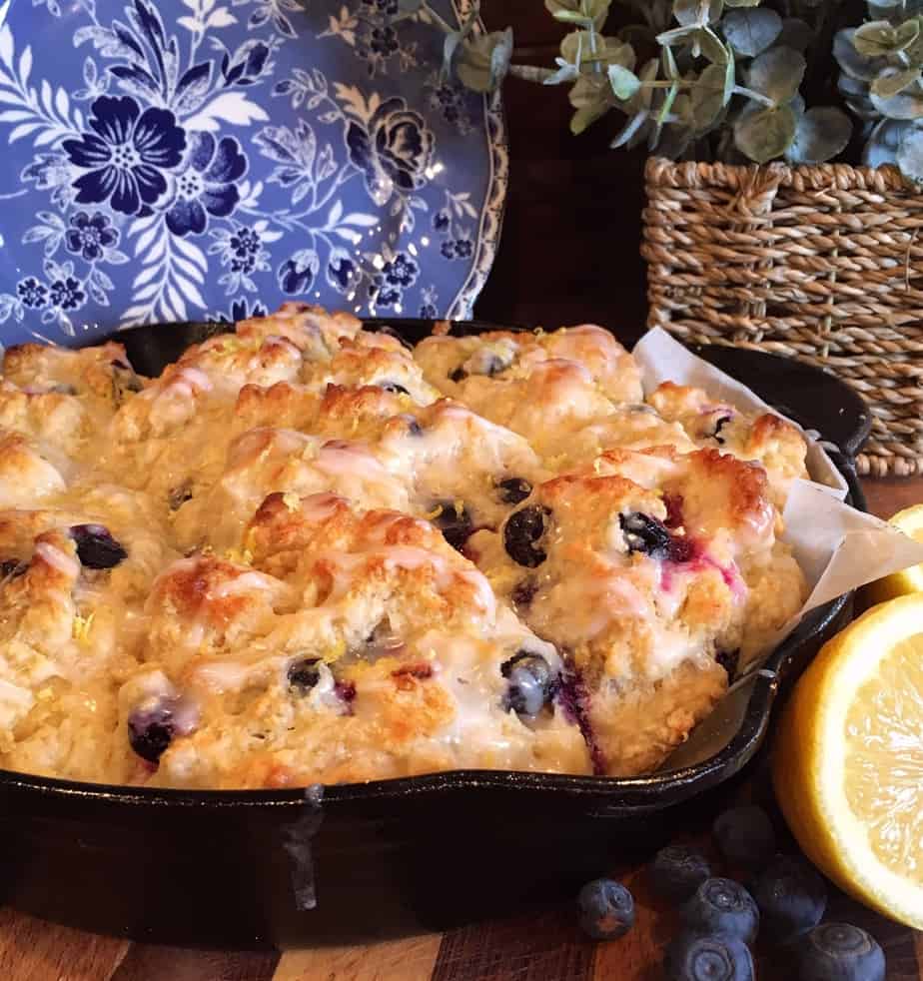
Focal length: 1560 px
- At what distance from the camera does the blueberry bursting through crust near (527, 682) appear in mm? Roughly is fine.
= 299
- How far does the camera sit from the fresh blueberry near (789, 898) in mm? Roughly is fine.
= 303
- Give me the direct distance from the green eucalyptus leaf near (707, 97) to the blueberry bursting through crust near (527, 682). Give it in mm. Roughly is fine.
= 203
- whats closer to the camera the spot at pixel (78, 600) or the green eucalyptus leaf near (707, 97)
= spot at pixel (78, 600)
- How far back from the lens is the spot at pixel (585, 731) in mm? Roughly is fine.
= 306
